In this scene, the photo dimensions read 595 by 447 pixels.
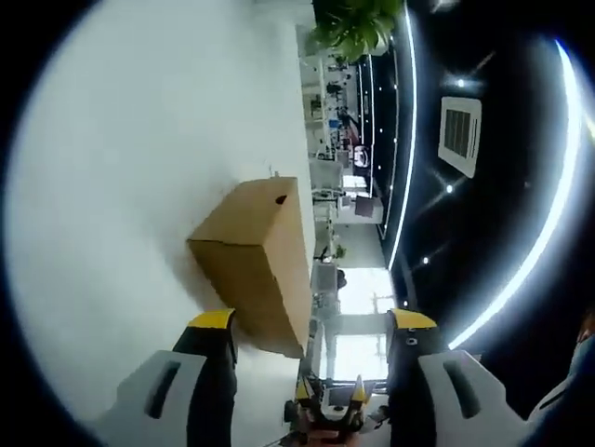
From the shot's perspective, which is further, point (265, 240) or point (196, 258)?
point (196, 258)

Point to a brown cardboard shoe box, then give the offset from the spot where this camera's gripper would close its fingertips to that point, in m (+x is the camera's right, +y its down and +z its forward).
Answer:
[258,256], offset (-0.043, -0.024, 0.049)

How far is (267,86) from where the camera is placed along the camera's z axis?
374mm

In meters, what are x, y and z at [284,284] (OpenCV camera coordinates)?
(-0.028, 0.066, 0.220)

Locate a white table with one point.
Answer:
(121,168)

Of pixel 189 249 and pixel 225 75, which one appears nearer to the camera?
pixel 189 249

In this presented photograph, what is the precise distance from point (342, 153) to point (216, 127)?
3.37 meters

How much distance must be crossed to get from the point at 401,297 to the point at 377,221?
2.98 metres

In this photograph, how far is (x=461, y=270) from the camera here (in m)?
2.26

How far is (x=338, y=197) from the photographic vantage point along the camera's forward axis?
3.78m

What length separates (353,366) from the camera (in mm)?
3397

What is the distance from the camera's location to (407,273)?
4.32m

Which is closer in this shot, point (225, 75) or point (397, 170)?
point (225, 75)

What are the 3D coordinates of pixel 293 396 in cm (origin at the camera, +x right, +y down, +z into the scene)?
(-6.3, 69.9, 58.8)

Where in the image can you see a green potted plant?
(358,23)

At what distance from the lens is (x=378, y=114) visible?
199.76 inches

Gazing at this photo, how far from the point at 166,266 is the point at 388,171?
21.006 ft

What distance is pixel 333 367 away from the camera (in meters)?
3.41

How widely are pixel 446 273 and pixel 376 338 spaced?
7.641 ft

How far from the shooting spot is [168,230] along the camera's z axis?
0.502ft
